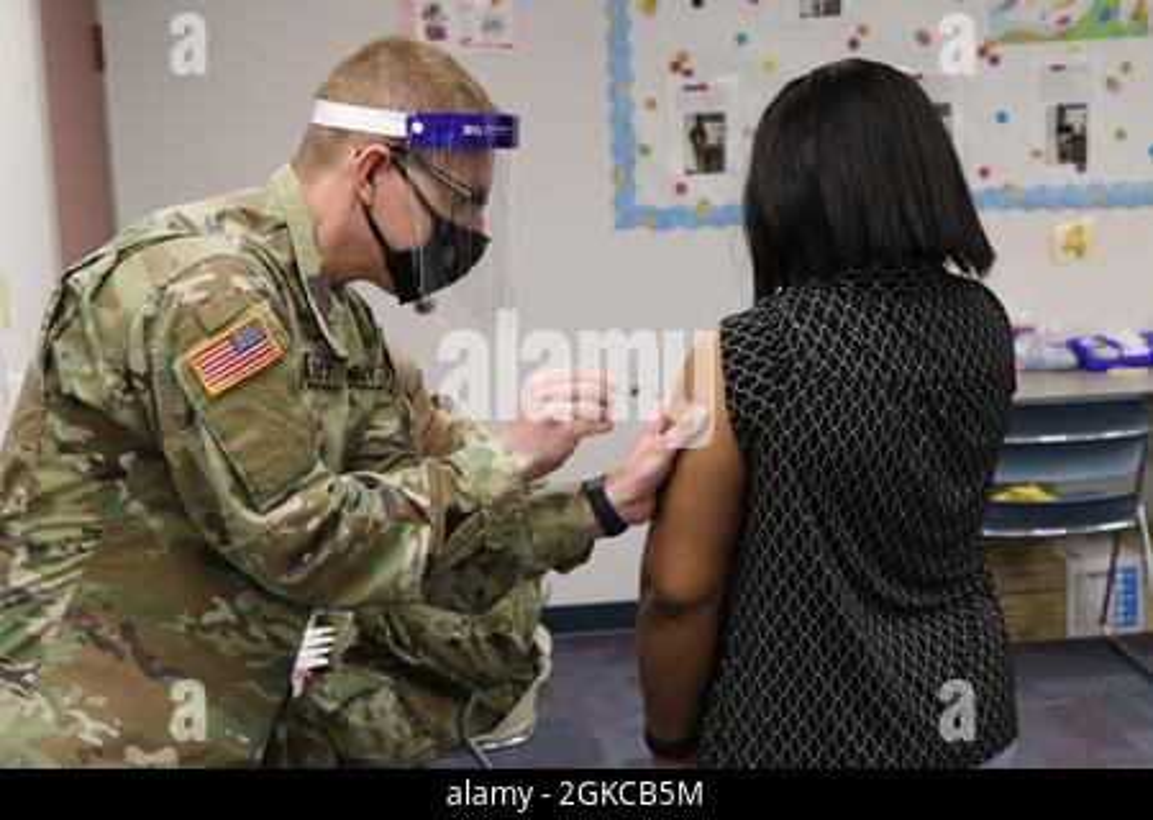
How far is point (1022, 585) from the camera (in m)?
3.457
